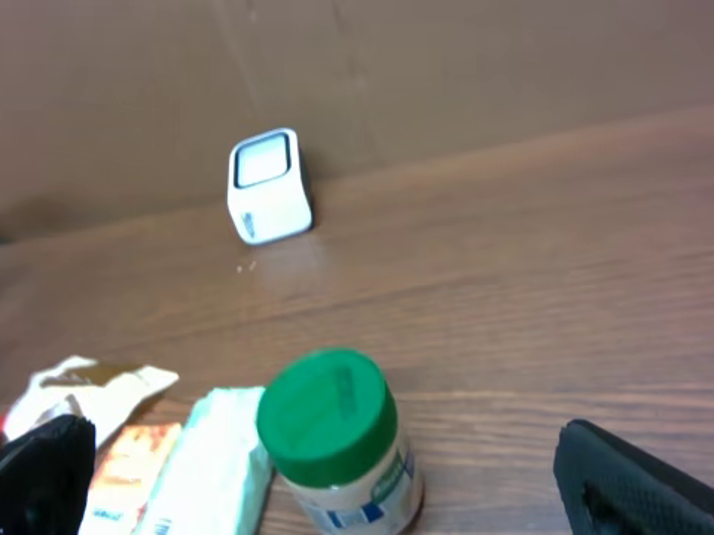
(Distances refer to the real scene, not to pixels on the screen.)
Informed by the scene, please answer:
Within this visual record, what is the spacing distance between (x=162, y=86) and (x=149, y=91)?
1.01 inches

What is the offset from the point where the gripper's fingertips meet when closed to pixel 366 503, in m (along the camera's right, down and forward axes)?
(0.010, 0.074, 0.128)

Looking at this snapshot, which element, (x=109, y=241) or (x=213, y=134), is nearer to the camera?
(x=213, y=134)

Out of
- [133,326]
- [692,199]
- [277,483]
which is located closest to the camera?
[277,483]

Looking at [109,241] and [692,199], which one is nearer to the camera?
[692,199]

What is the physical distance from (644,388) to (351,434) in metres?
0.178

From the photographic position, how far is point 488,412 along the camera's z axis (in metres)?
0.295

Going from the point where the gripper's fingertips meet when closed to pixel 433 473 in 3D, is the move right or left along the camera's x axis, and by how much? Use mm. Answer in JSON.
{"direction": "right", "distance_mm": 49}

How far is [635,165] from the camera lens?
0.463 metres

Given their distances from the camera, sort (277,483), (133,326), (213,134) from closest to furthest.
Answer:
(277,483) → (133,326) → (213,134)

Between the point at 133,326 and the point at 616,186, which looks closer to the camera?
the point at 616,186

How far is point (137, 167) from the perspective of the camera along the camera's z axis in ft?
2.437

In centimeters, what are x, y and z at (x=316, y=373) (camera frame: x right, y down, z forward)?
(-2.1, 5.4, 24.5)

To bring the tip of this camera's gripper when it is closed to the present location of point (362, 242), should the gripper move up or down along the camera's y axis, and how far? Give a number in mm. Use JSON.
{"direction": "up", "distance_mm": 60}

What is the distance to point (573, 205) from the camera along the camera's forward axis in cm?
44.1

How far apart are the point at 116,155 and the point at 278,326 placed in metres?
0.497

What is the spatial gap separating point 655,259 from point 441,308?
0.155 m

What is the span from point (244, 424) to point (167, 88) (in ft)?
1.713

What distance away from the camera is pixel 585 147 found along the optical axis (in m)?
0.519

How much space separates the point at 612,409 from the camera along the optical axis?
0.899 ft

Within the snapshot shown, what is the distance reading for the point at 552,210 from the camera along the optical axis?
44.7 centimetres

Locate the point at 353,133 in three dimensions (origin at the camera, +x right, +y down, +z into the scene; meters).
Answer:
(-0.006, -0.173, 0.622)

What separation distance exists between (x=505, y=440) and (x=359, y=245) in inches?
10.33

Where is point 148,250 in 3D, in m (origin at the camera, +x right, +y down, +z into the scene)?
(-0.291, -0.024, 0.653)

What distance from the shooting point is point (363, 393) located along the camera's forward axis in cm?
22.7

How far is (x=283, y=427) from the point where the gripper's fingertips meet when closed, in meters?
0.138

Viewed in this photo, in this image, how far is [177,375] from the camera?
16.16 inches
